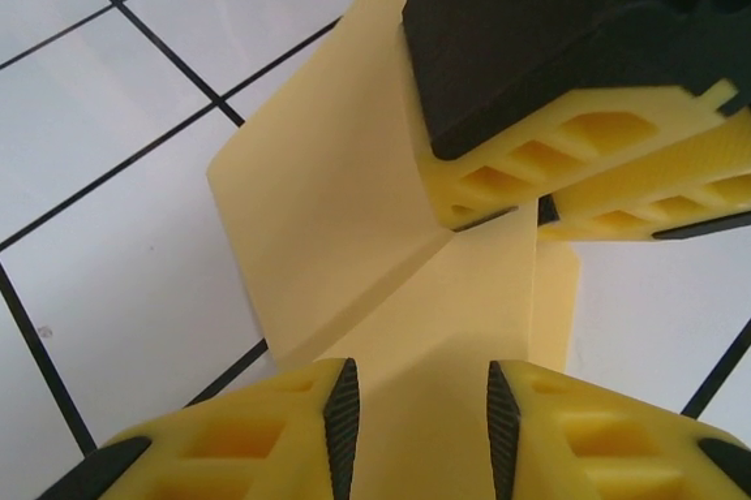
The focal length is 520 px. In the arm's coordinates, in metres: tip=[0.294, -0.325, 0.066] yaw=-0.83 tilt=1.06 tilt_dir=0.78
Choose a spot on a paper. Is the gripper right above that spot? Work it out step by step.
Paper: pixel (339, 180)
Where the gripper would land: (434, 432)
Offset right in the image ≈ -0.034 m
Offset up in the image ≈ 0.085 m
Image right, in the arm's axes = (cos(yaw), sin(yaw)) = (cos(-0.83), sin(-0.83)) = (0.675, -0.738)
Image up, in the arm's axes = (-sin(yaw), cos(yaw)) = (0.738, 0.675)
Move = offset right × image right + offset up × image up = -0.034 × (0.675, -0.738) + 0.085 × (0.738, 0.675) = (0.040, 0.082) m
Goal = tip + move = (0.294, -0.325) + (0.040, 0.082) = (0.334, -0.243) m
Length of the move = √(0.040² + 0.082²) = 0.091 m
Lined up (within 0.02 m)? 0.091 ≥ 0.02, so no
